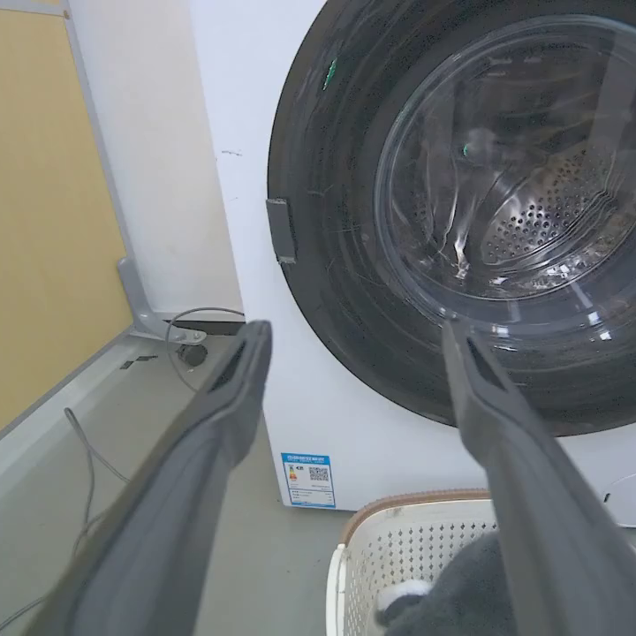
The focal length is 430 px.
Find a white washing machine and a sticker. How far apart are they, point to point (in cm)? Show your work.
White washing machine: at (568, 170), depth ≈ 41.4 cm
Sticker: at (305, 466), depth ≈ 60.0 cm
Difference in the image plane ≈ 45.3 cm
Depth difference = 60.0 − 41.4 = 18.6 cm
Distance = √(difference in the image plane² + depth difference²) = √(45.3² + 18.6²) = 49.0 cm
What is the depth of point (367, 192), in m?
0.411
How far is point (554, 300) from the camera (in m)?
0.472
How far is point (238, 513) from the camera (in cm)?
68.4
